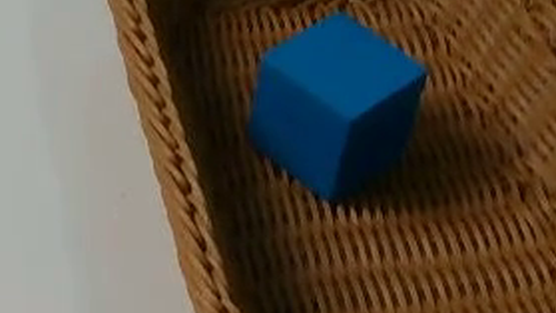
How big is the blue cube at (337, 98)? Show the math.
Actual size: about 6.9 cm
Edge pixels: (287, 171), (379, 38)
Size in the image = sqrt((379 - 287)^2 + (171 - 38)^2) = 162 px
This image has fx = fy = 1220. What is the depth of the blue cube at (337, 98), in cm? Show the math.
Depth = focal length * actual size / size in the image = 1220 * 6.9 / 162 = 52.0 cm
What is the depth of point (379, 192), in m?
0.533
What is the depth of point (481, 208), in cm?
53.0
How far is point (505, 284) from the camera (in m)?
0.502
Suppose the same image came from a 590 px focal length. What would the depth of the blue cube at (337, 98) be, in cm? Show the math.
Depth = focal length * actual size / size in the image = 590 * 6.9 / 162 = 25.1 cm
